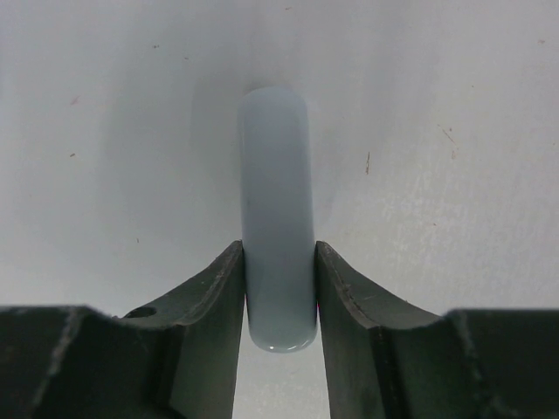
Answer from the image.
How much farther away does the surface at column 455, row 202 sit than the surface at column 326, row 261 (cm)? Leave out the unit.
4.9
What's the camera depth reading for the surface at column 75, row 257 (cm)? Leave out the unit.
19.3
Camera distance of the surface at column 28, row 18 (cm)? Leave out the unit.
16.9
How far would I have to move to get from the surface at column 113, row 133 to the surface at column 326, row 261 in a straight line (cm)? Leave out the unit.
13.2
